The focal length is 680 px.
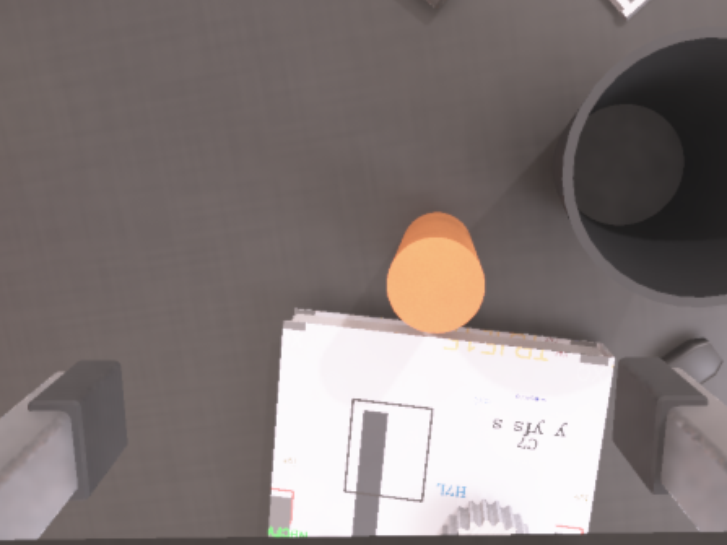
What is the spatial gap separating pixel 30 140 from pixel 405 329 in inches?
7.42

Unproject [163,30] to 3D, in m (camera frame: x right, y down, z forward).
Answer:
(-0.086, -0.104, 0.294)

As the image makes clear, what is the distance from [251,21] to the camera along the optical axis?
0.949 feet

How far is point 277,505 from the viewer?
302 mm

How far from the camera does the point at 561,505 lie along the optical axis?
28.8 centimetres

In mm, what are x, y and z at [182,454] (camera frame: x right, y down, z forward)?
(-86, 87, 328)

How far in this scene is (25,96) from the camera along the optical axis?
30.6 centimetres

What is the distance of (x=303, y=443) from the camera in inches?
11.65

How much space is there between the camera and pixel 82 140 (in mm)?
307

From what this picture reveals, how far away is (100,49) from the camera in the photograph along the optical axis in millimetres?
299

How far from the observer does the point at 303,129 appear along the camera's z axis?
295 mm
